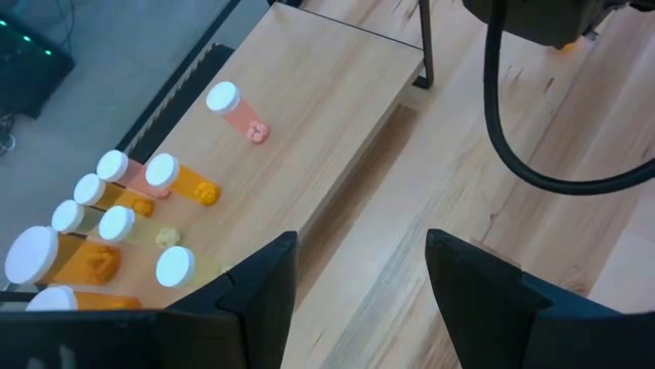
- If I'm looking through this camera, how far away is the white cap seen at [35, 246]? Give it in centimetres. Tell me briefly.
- The range from the camera to the white cap seen at [35, 246] is 25.8 centimetres.
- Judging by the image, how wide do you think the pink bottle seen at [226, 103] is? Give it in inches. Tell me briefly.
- The width of the pink bottle seen at [226, 103] is 0.9 inches.
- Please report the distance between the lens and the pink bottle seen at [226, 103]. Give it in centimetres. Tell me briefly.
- The pink bottle seen at [226, 103] appears at a camera distance of 25.7 centimetres.
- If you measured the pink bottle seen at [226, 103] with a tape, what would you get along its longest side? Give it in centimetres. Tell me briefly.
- From one end to the other, the pink bottle seen at [226, 103] is roughly 6.5 centimetres.
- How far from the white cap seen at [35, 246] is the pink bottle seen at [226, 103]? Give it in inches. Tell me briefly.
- Straight-line distance, the pink bottle seen at [226, 103] to the white cap seen at [35, 246]: 7.4 inches.
